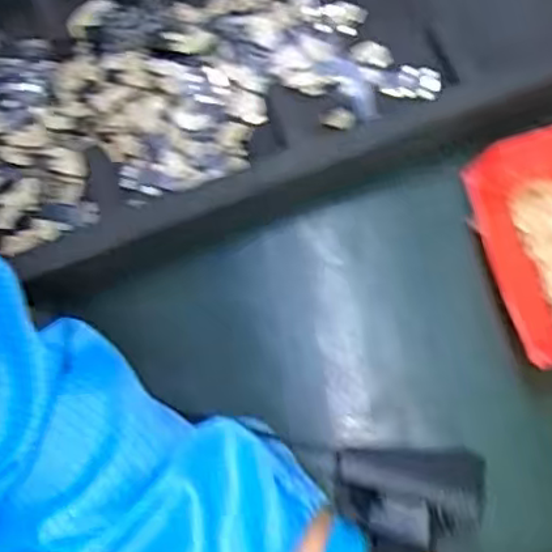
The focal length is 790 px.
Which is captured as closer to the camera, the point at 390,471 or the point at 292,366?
the point at 390,471

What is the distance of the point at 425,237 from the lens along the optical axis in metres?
0.477

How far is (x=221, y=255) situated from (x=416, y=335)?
0.413ft

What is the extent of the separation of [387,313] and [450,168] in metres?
0.103

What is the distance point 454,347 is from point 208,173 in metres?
0.182

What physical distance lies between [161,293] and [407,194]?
0.527 feet

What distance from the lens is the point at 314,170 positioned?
47.8 cm

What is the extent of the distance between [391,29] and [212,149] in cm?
14.4

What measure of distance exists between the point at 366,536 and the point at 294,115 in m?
0.260

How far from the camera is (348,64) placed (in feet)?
1.668

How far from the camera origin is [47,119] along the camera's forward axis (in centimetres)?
51.1

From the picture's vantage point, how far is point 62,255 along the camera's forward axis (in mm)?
468

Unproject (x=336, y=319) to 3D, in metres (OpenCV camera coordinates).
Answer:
(0.036, 0.025, 0.464)

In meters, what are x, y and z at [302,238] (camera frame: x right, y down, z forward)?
(0.017, -0.023, 0.484)

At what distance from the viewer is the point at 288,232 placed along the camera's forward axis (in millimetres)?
487

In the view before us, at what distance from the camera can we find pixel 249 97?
50.7 centimetres

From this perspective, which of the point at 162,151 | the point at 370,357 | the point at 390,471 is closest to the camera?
the point at 390,471

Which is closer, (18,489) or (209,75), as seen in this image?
(18,489)

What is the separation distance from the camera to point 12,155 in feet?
1.655

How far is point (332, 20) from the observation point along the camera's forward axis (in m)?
0.522

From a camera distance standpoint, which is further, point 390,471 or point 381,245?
point 381,245

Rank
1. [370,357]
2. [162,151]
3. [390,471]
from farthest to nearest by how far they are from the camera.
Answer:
1. [162,151]
2. [370,357]
3. [390,471]

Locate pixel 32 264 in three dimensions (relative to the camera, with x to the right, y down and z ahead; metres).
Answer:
(-0.134, -0.007, 0.464)
